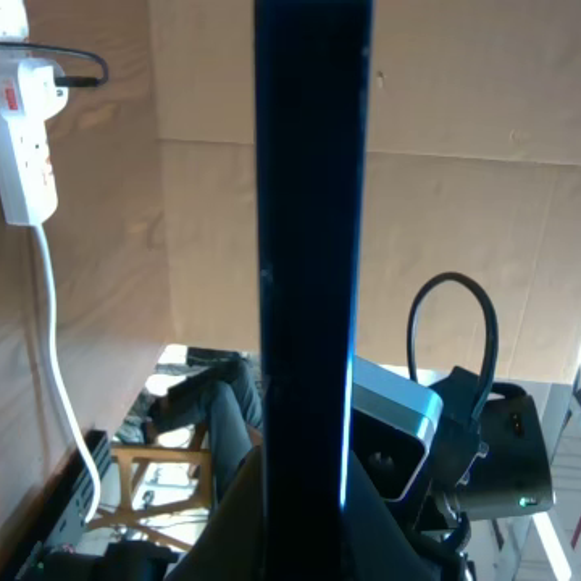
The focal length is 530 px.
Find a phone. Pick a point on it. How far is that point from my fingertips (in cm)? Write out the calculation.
Where the fingertips would meet: pixel (300, 476), depth ≈ 9.5 cm
Phone: pixel (310, 212), depth ≈ 5.4 cm
Forward = object depth − fingertip depth = 5.4 − 9.5 = -4.1 cm
Right of the fingertips ≈ 0.2 cm
Down from the fingertips ≈ -4.2 cm
Distance = √(forward² + right² + down²) = √((-4.1)² + 0.2² + (-4.2)²) = 5.9 cm
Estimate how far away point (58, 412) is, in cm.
62.1
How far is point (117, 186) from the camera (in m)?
0.743
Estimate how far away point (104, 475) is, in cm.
71.2
